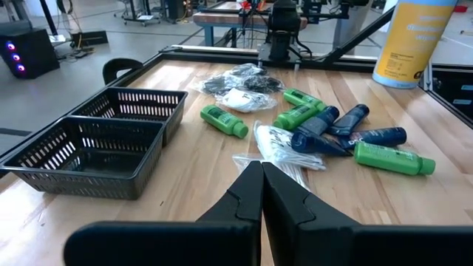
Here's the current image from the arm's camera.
Q1. Would it be wrong to deny that the green tube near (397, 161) is to the right of the white packet near (247, 102), from the camera's perspective?
A1. yes

Q2. Which way, left or right in the camera's view, would the white packet near (247, 102) move if kicked on the side turned away from the green tube?
A2. right

Q3. If the robot must leave behind whichever item appears nearer the bottom of the photo, which of the green tube or the white packet near (247, 102) does it take?
A3. the white packet

